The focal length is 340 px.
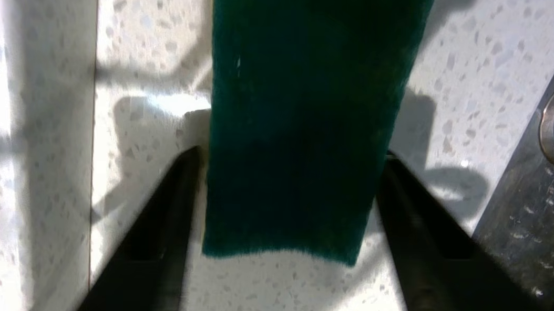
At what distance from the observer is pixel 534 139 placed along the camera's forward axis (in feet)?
1.231

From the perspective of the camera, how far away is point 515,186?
1.283 feet

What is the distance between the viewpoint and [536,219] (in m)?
0.407

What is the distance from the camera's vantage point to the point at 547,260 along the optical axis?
42.4 cm

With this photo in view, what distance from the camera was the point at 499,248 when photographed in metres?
0.412

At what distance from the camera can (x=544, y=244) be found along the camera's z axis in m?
0.418

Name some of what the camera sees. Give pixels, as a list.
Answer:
- green sponge [310,108]

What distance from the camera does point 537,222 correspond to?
40.9cm
